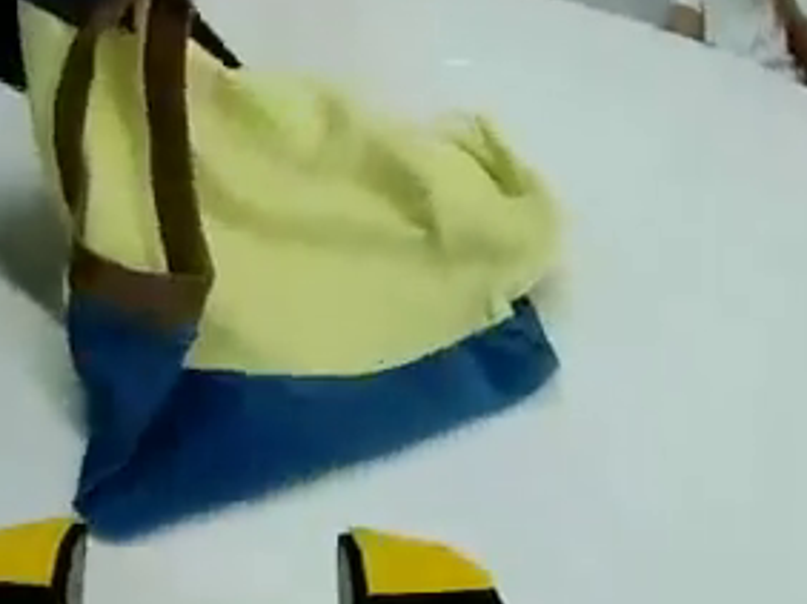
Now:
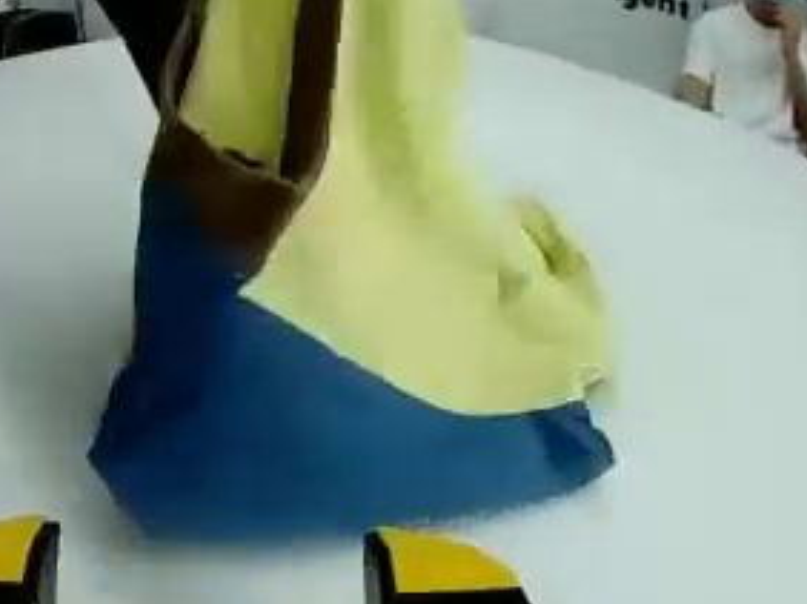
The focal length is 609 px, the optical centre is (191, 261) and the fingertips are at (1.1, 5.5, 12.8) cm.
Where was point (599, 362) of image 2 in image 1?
[537, 268]
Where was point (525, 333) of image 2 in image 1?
[450, 272]
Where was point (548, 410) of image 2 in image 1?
[479, 334]
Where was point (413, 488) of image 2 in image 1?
[360, 435]
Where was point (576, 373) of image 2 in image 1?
[500, 294]
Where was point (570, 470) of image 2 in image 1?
[512, 381]
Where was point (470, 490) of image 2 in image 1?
[417, 421]
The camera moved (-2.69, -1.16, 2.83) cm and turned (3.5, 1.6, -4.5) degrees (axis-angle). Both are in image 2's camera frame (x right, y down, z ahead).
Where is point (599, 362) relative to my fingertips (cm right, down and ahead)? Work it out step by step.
In image 1: (537, 268)
Lens distortion: too large to triangulate
Depth ~ 23.3 cm
Right of the camera ~ 18.9 cm
Down from the camera ~ 4.7 cm
Offset = (right, down, depth) - fingertips = (18.9, 4.7, 23.3) - (1.1, 5.5, 12.8) = (17.8, -0.8, 10.5) cm
Would the fingertips close on that exact spot? no
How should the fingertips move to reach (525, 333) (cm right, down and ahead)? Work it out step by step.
In image 1: (450, 272)
Lens distortion: too large to triangulate
Depth ~ 24.3 cm
Right of the camera ~ 15.0 cm
Down from the camera ~ 3.3 cm
Offset = (right, down, depth) - fingertips = (15.0, 3.3, 24.3) - (1.1, 5.5, 12.8) = (13.9, -2.2, 11.5) cm
Would the fingertips close on that exact spot? no
